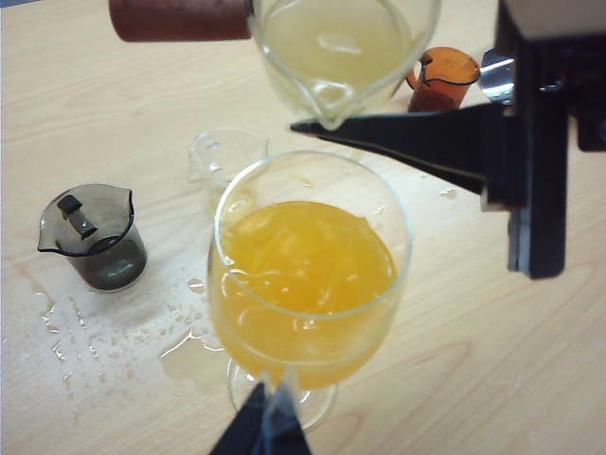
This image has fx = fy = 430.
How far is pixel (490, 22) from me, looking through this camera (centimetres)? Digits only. 58.3
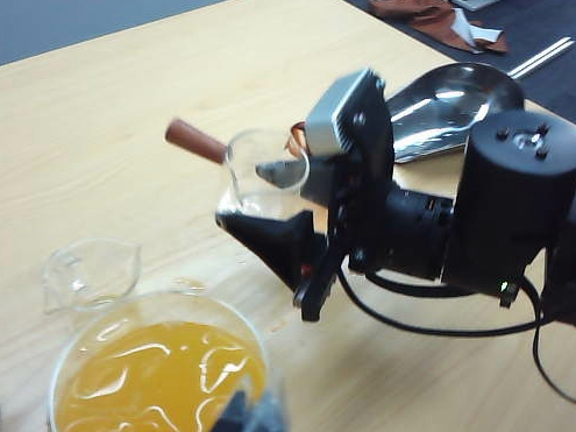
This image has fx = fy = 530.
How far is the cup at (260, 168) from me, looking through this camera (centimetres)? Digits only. 34.6
